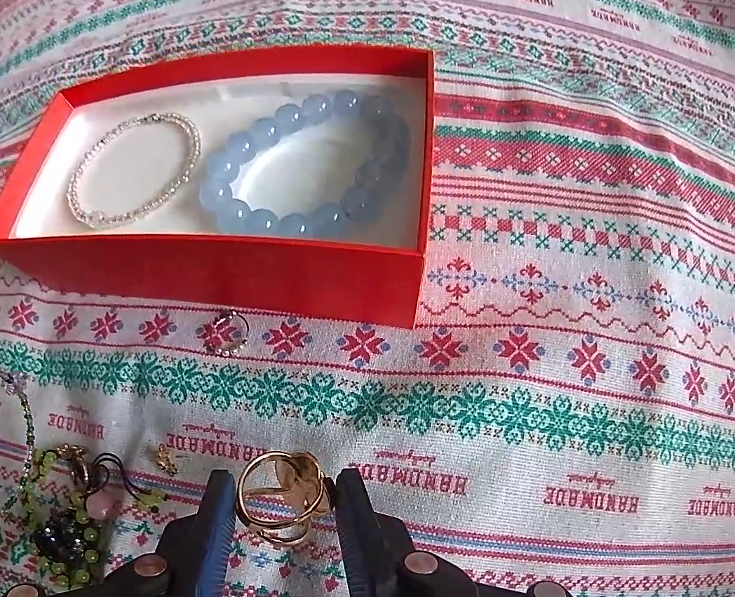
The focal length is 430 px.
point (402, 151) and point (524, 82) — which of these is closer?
point (402, 151)

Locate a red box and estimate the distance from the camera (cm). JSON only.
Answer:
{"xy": [202, 265], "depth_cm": 13.4}

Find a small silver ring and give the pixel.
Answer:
(226, 332)

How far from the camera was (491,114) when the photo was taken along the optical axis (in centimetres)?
19.8

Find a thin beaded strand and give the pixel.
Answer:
(30, 428)

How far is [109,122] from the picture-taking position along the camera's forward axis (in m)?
0.169

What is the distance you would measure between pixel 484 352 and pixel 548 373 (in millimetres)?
25

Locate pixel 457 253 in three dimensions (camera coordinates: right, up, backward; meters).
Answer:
(0.037, 0.019, -0.173)

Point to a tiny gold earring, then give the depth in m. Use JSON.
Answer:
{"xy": [165, 459], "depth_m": 0.142}

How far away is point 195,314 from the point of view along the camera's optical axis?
16.9 centimetres

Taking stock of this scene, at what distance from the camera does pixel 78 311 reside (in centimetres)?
17.4

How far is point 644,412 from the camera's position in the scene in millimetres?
138

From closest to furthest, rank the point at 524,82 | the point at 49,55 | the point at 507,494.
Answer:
1. the point at 507,494
2. the point at 524,82
3. the point at 49,55

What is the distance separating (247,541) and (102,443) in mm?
75

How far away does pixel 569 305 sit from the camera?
0.518ft

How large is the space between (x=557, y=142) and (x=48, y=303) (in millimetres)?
266

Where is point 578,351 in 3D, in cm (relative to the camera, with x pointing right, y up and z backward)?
(7.9, -1.6, -14.6)

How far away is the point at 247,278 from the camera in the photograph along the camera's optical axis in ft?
0.459

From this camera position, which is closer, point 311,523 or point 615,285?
point 311,523

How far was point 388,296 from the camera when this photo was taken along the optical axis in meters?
0.137

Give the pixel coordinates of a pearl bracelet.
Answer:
[133,170]

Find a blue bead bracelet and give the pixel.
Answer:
[308, 166]

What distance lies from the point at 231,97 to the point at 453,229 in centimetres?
10.8
